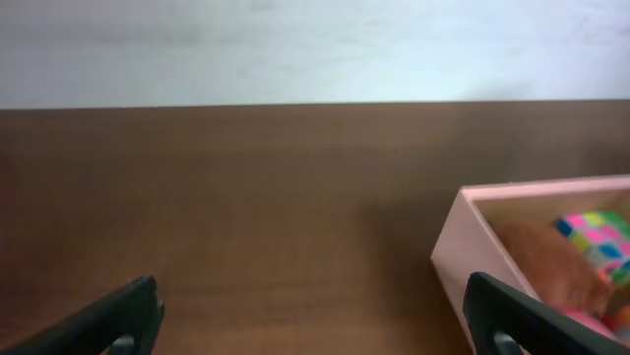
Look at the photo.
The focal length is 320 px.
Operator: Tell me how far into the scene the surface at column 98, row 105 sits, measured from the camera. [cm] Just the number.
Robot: 58.3
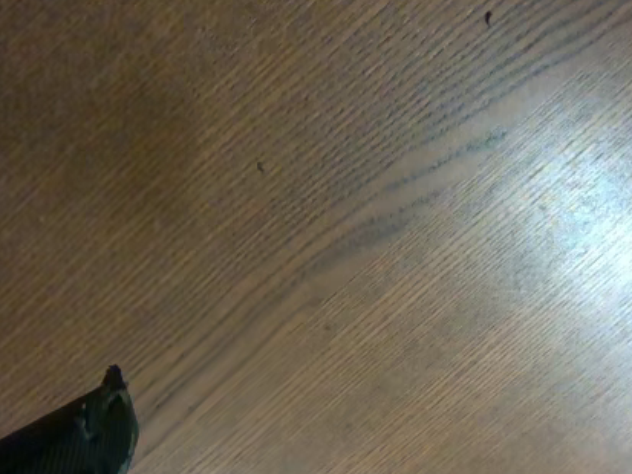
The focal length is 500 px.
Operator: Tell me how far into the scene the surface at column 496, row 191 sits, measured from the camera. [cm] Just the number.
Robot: 18.9
